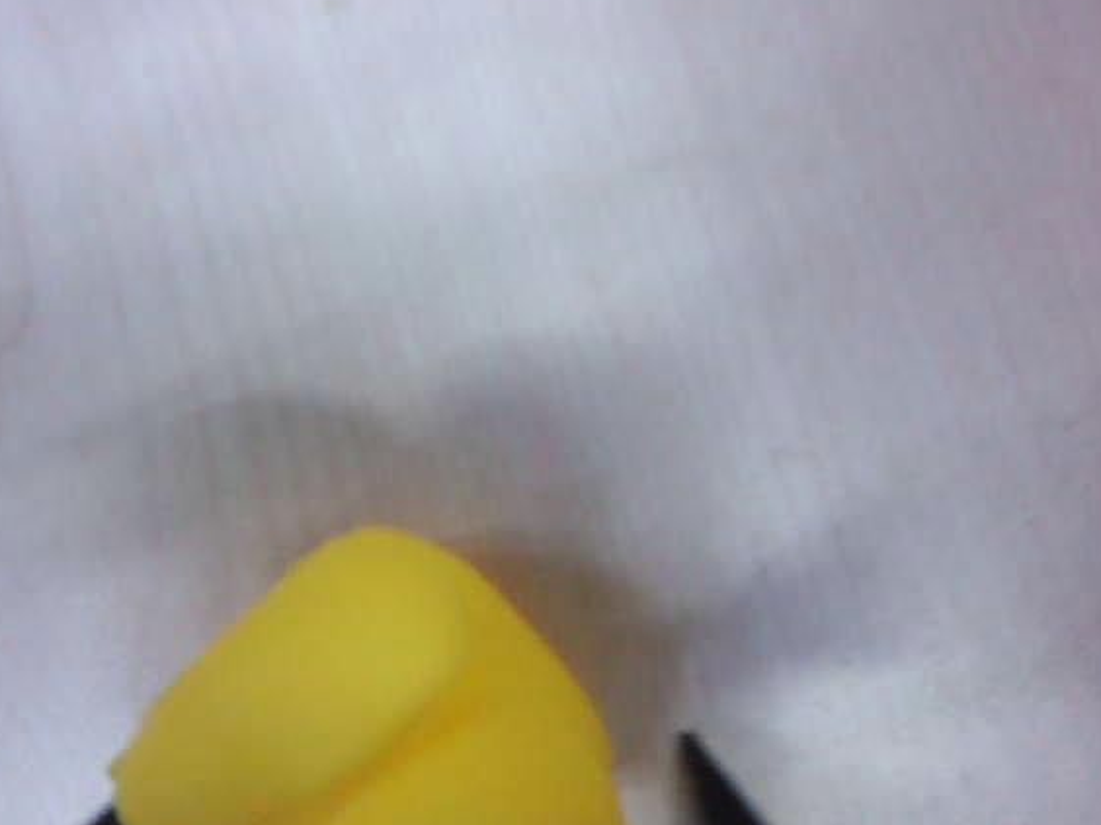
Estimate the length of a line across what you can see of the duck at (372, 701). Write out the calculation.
True size ≈ 4.3 cm
Edge pixels: (157, 701), (588, 701)
Size in the image = 588 − 157 = 431 px
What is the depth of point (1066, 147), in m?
0.10
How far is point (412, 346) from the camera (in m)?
0.10
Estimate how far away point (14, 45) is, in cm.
10.2
